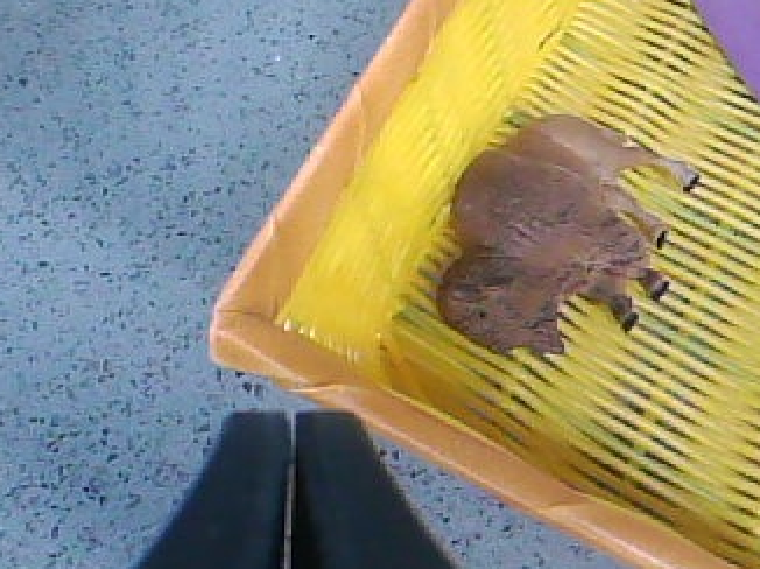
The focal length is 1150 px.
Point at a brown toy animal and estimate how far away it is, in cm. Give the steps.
Location: (549, 227)
Edge pixels: (452, 211), (648, 263)
Apparent span = sqrt((648 - 452)^2 + (263 - 211)^2) = 203 px
Real span: about 5.5 cm
Depth = focal length * real span / apparent span = 1150 * 5.5 / 203 = 31.2 cm
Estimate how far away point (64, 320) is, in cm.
33.3
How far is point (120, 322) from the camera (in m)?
0.333
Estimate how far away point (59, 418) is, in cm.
31.9
